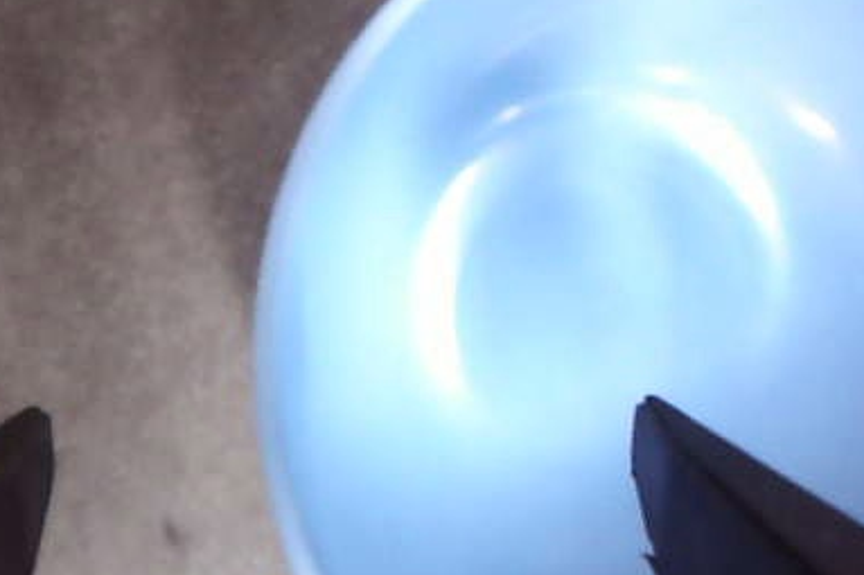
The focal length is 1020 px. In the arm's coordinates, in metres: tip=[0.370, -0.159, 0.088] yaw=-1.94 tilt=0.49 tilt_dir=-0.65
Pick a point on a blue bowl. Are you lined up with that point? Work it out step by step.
Blue bowl: pixel (693, 138)
Going straight down, the gripper lands at: (331, 411)
Gap right in the image: about 0.067 m
Gap up in the image: about 0.043 m
Image right, in the arm's axes = (cos(yaw), sin(yaw)) = (cos(-1.94), sin(-1.94)) = (-0.361, -0.933)
Image up, in the arm's axes = (-sin(yaw), cos(yaw)) = (0.933, -0.361)
Move = gap right * image right + gap up * image up = 0.067 * (-0.361, -0.933) + 0.043 * (0.933, -0.361) = (0.016, -0.078) m
Goal = tip + move = (0.370, -0.159) + (0.016, -0.078) = (0.386, -0.237) m
Distance to move = sqrt(0.016^2 + (-0.078)^2) = 0.080 m
Lined up (within 0.02 m)? 0.080 >= 0.02, so no
